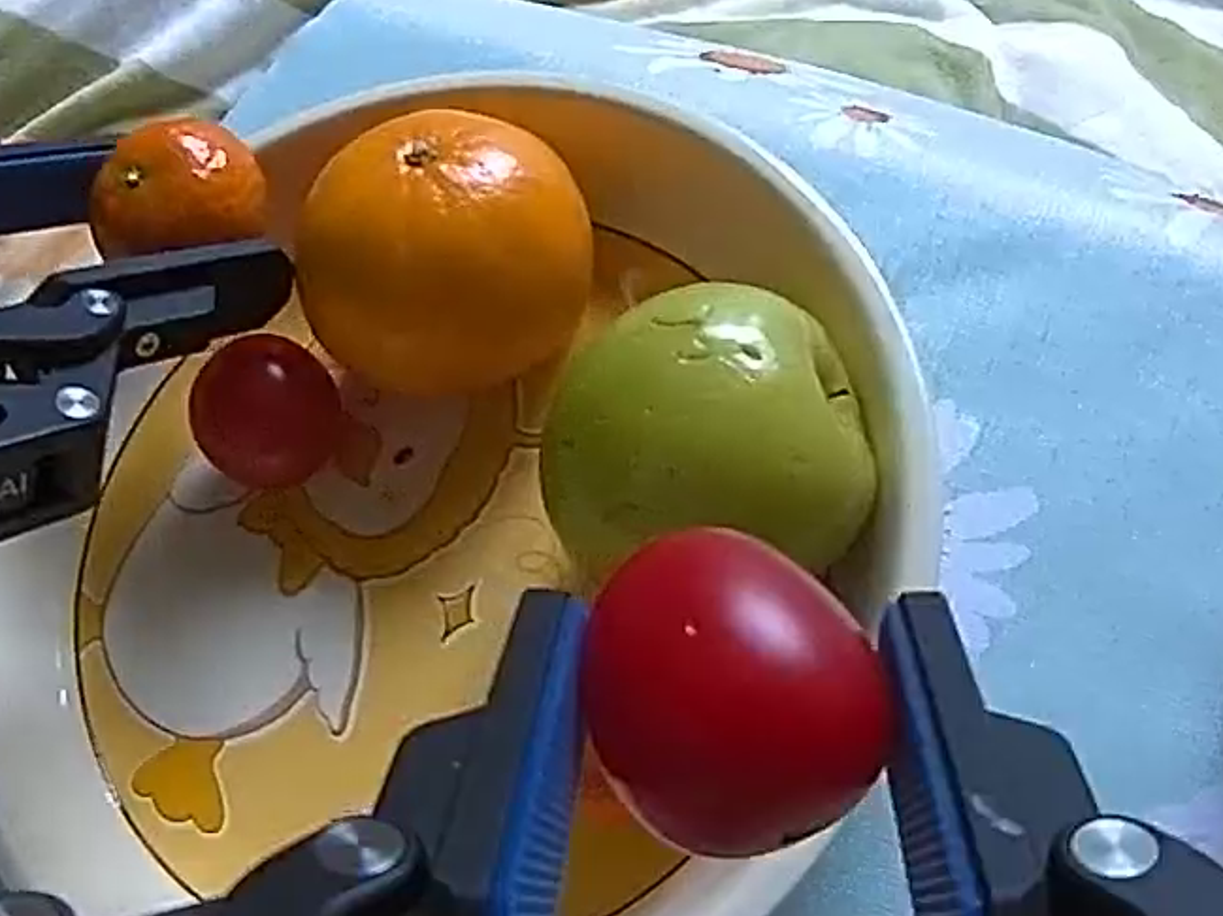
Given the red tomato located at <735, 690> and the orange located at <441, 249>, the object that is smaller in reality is the red tomato.
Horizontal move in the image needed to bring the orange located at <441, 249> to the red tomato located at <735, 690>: right.
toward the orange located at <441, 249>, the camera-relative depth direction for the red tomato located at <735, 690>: farther
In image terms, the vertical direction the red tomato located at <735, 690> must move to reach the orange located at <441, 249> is up.
